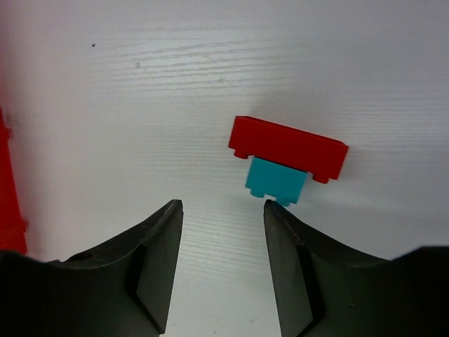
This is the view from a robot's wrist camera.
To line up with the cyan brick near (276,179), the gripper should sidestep right.
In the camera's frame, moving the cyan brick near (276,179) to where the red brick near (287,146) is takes 0.006 metres right, 0.019 metres up and 0.004 metres back.
